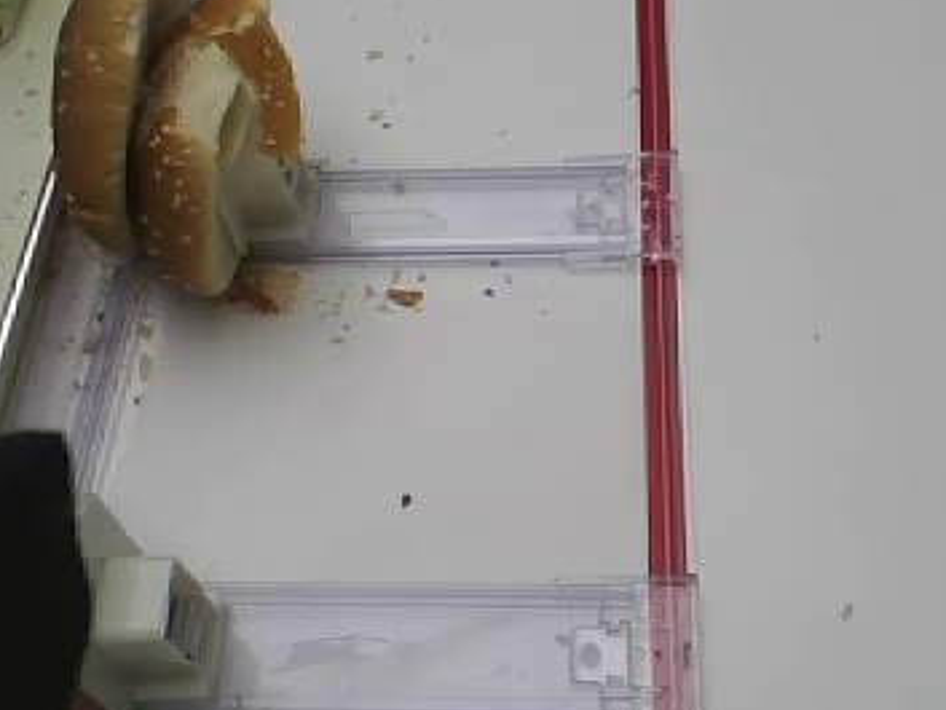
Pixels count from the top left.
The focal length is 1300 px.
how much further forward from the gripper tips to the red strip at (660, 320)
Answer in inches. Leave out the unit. 9.1
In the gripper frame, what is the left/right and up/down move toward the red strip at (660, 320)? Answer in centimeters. right: 3.6; down: 10.1
